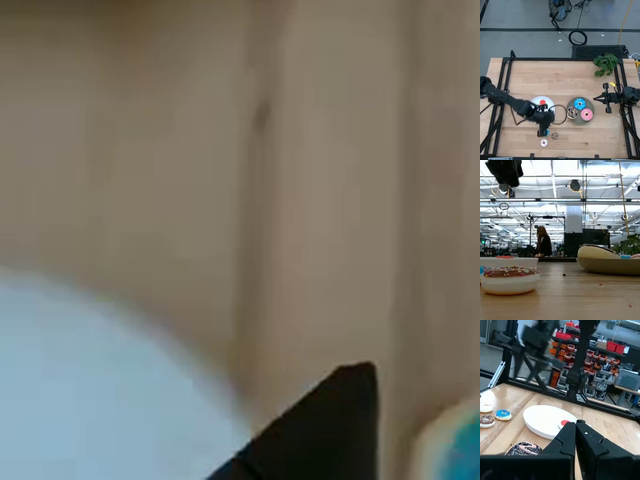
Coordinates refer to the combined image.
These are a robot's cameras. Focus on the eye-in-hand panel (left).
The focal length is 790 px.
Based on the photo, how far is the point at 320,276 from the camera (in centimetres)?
25.5

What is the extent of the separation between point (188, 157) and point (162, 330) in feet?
0.18

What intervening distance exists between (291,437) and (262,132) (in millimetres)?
191

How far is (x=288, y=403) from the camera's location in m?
0.25

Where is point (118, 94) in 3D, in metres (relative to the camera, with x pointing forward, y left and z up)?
(0.267, 0.038, 0.047)

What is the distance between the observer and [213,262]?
10.13 inches

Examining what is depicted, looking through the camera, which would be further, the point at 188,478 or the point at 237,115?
the point at 237,115

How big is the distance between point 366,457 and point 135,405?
0.16 m

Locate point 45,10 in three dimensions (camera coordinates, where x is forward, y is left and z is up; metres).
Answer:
(0.272, 0.061, 0.074)

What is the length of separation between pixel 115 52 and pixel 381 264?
0.11m

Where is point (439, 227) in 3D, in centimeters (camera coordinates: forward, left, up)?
(25.4, -6.6, 0.4)

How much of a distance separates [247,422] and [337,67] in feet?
0.39

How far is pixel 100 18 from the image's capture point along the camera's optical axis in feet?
0.89

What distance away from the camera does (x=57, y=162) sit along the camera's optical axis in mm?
264

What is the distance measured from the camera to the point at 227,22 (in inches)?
10.56

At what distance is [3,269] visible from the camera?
0.26 meters

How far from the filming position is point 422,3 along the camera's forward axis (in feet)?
0.87

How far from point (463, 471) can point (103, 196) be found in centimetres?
14.2

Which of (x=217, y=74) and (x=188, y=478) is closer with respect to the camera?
(x=188, y=478)

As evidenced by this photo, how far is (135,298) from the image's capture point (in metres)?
0.26
